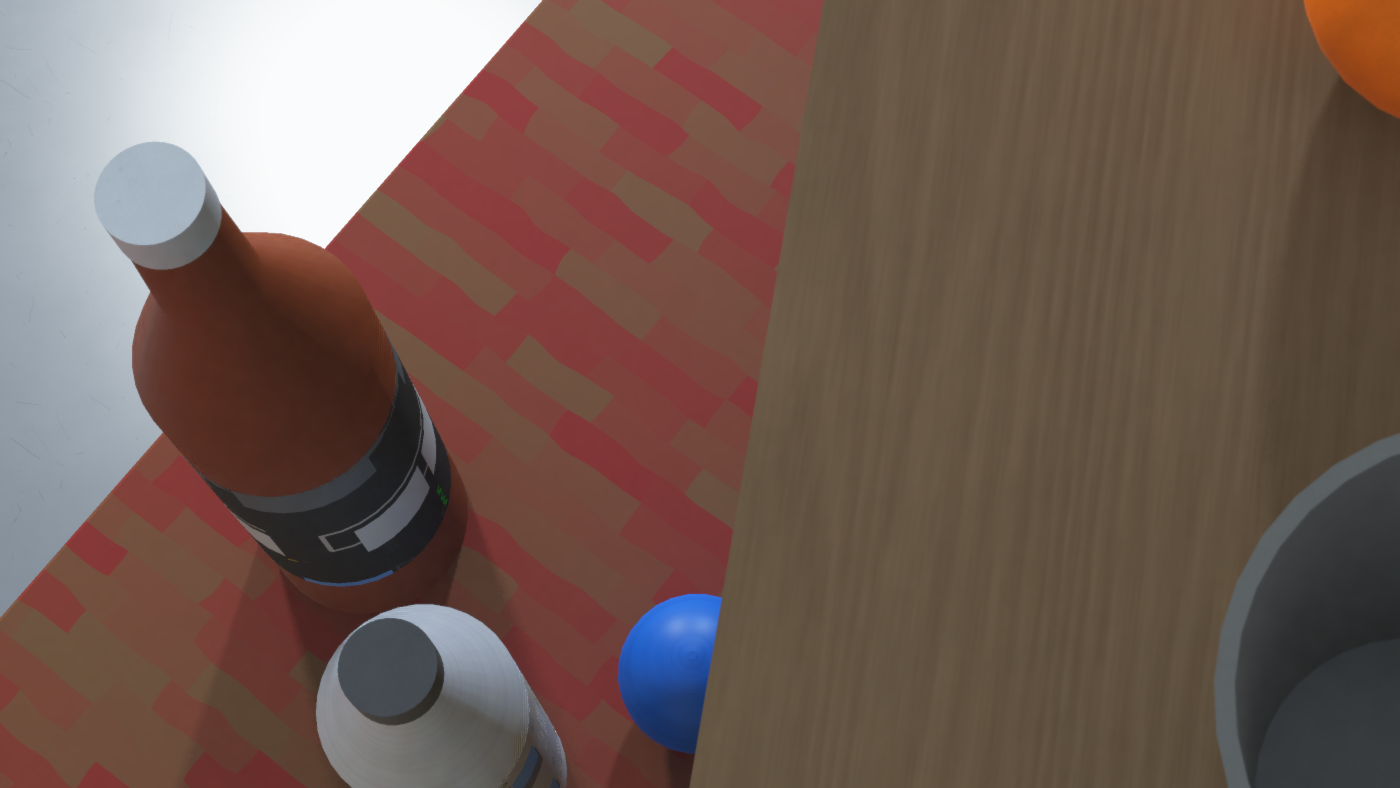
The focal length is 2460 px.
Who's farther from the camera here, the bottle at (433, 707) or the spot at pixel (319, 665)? spot at pixel (319, 665)
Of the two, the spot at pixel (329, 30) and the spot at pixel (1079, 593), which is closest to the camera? spot at pixel (1079, 593)
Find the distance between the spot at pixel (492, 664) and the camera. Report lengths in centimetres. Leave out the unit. 77.4
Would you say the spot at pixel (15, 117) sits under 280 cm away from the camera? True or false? True.
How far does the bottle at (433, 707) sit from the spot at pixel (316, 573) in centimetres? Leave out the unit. 13.8
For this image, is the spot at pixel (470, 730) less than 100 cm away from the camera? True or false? True.
